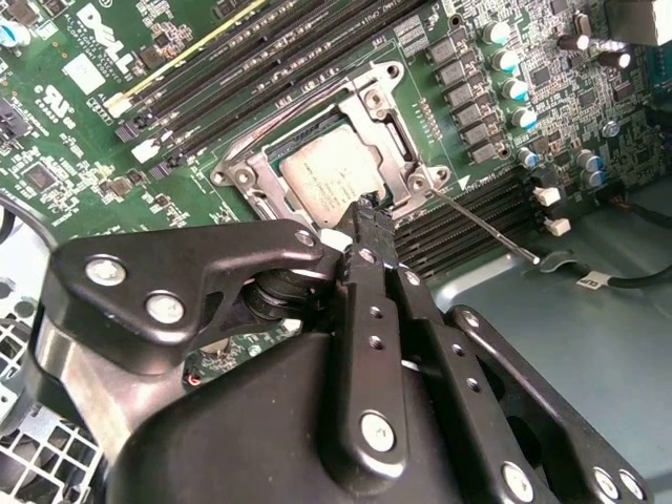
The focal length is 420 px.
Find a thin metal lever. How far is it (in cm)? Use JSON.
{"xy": [478, 221], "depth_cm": 21.8}
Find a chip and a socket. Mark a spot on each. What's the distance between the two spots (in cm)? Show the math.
Chip: pixel (328, 176), depth ≈ 19.7 cm
Socket: pixel (244, 169), depth ≈ 19.4 cm
Gap in the image plane ≈ 3.9 cm
Depth gap = 19.7 - 19.4 = 0.3 cm
Total distance = √(gap in the image plane² + depth gap²) = √(3.9² + 0.3²) = 3.9 cm
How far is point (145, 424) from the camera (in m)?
0.060
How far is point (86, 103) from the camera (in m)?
0.182
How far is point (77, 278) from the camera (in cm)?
6.7
